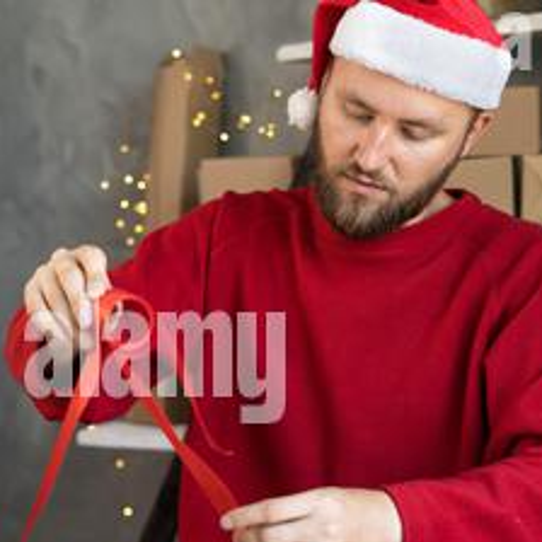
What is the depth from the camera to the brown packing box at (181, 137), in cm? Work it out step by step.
Edge pixels: (192, 48), (177, 218)
Physical span parallel to the image plane ≈ 33.4 cm
Span in pixels = sqrt((192 - 177)^2 + (218 - 48)^2) = 171 px
Focal length ≈ 1460 px
Distance = focal length * physical span / span in pixels = 1460 * 33.4 / 171 = 285.2 cm
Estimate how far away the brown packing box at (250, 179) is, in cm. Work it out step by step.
Edge pixels: (196, 182), (292, 166)
Physical span parallel to the image plane ≈ 18.0 cm
Span in pixels = sqrt((292 - 196)^2 + (182 - 166)^2) = 97 px
Distance = focal length * physical span / span in pixels = 1460 * 18.0 / 97 = 270.9 cm
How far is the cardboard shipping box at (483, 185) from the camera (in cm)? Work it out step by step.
Edge pixels: (446, 184), (515, 184)
Physical span parallel to the image plane ≈ 11.5 cm
Span in pixels = 515 - 446 = 69 px
Distance = focal length * physical span / span in pixels = 1460 * 11.5 / 69 = 243.3 cm
